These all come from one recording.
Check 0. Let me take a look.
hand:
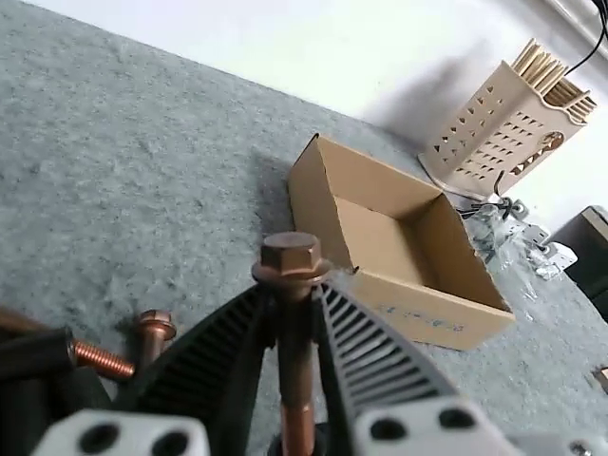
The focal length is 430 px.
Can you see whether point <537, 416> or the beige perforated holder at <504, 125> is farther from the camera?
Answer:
The beige perforated holder at <504, 125> is deeper.
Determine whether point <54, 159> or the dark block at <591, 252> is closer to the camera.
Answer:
point <54, 159>
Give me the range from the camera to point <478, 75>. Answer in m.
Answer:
The depth is 0.616 metres.
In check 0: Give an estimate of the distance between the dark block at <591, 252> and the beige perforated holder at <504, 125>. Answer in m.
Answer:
0.728 metres
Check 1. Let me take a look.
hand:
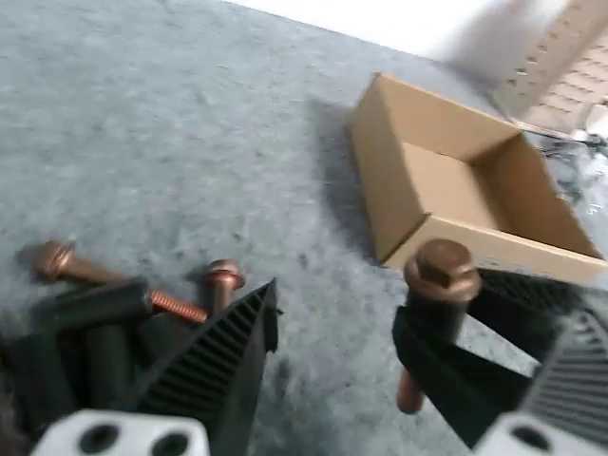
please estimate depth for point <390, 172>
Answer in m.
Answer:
Around 0.253 metres.
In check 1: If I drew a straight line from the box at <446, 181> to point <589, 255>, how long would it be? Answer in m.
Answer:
That's roughly 0.108 metres.
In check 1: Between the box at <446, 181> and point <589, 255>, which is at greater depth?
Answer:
The farther one is the box at <446, 181>.
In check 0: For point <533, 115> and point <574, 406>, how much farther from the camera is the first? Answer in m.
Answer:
Around 0.161 metres deeper.
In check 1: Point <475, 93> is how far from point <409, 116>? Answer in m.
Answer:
Best guess: 0.193 metres.
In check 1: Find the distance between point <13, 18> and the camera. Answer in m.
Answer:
Depth: 0.251 metres.
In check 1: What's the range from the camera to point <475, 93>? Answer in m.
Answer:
That's 0.482 metres.
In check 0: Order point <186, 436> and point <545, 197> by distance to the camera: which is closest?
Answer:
Point <186, 436>, it seems.
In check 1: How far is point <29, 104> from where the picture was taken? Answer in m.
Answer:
Point <29, 104> sits about 0.219 metres away.
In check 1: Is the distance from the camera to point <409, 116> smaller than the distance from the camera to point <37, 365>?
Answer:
No
